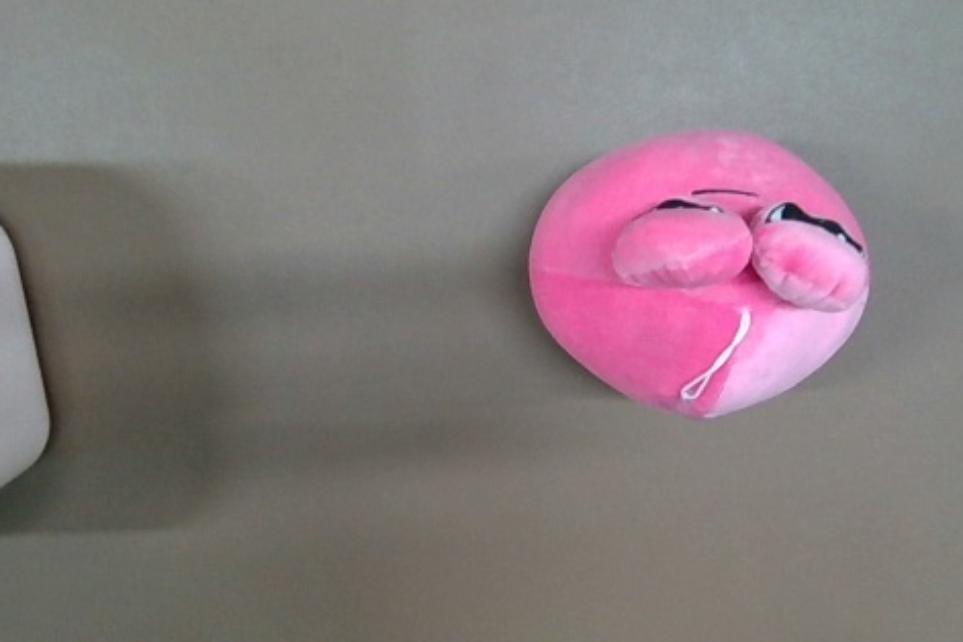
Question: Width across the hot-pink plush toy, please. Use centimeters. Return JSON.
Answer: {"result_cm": 15.6}

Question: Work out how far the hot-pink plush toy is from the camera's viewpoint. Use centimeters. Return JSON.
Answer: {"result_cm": 32.0}

